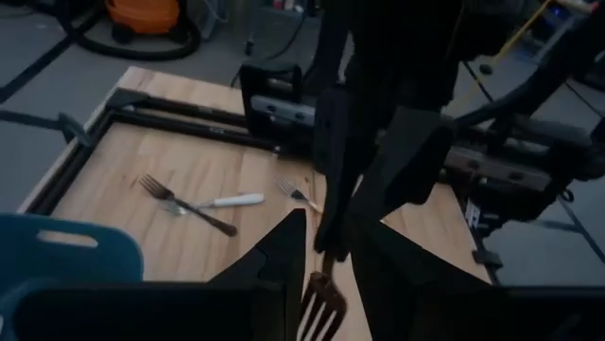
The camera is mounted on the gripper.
depth of the spot at (83, 21) Answer: Roughly 2.2 meters.
Does the spot at (215, 65) appear closer to the camera than the spot at (354, 101) in this picture? Write 1 for yes and 0 for no. Answer: 0
Does the spot at (287, 277) appear closer to the camera than the spot at (581, 227) in this picture? Write 1 for yes and 0 for no. Answer: 1
Give me the range from the camera to the spot at (256, 27). Answer: Roughly 2.6 meters.
Tell me the distance from the camera to the spot at (250, 93). Answer: Roughly 0.2 meters.
Checking: how far is the spot at (287, 277) from the spot at (581, 227)? Answer: Roughly 2.7 meters.
